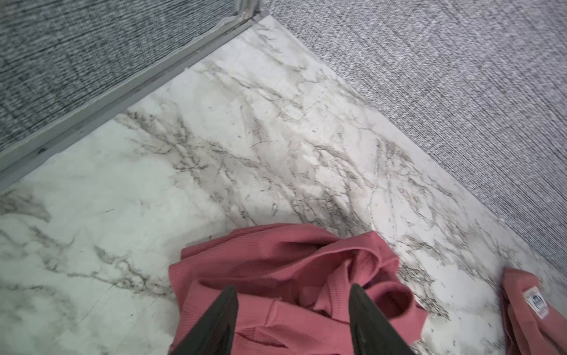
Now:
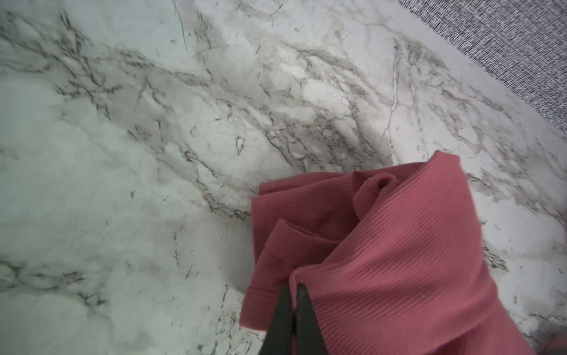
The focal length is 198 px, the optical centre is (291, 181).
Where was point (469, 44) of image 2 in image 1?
[429, 145]
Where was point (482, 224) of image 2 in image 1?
[432, 281]
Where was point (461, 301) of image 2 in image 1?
[404, 327]
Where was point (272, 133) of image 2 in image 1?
[295, 202]
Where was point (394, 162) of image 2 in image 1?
[373, 229]
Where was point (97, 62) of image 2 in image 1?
[195, 149]
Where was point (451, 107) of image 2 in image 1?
[414, 191]
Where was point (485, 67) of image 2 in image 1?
[440, 161]
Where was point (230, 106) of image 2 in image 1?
[270, 182]
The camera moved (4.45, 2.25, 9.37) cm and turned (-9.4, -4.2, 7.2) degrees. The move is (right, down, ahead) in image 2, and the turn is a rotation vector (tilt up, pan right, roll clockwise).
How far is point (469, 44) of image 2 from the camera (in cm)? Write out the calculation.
In image 1: (429, 145)
Lens distortion: small, but non-square pixels can throw off triangulation
Depth by eye ≈ 36.4 cm
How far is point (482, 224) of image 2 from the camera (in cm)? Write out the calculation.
In image 1: (432, 281)
Lens distortion: small, but non-square pixels can throw off triangulation
Depth by eye ≈ 24.6 cm
